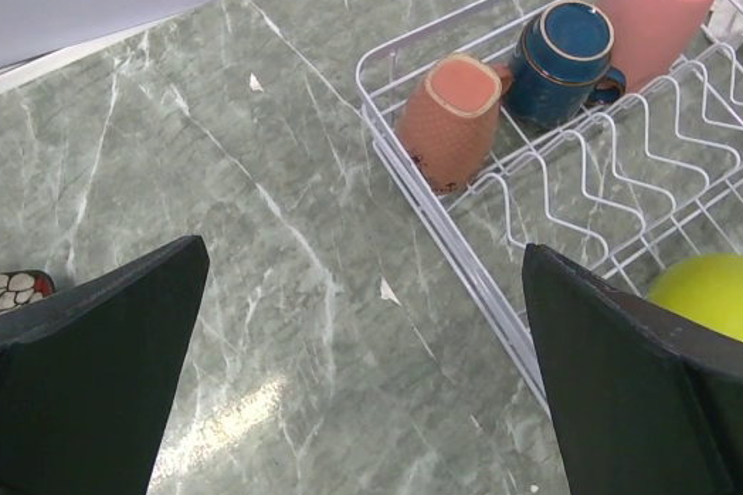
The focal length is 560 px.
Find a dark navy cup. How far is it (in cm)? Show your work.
Location: (562, 70)
Opposite edges: (512, 84), (613, 40)
Size in the image = sqrt((613 - 512)^2 + (84 - 40)^2) = 110 px
Real size ≈ 7.2 cm
Distance from the camera = focal length * real size / size in the image = 560 * 7.2 / 110 = 36.7 cm
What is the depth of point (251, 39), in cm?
46.2
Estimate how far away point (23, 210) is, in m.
0.397
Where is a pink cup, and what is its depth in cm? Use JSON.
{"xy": [657, 6], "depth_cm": 36.0}
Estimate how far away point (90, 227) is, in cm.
39.6
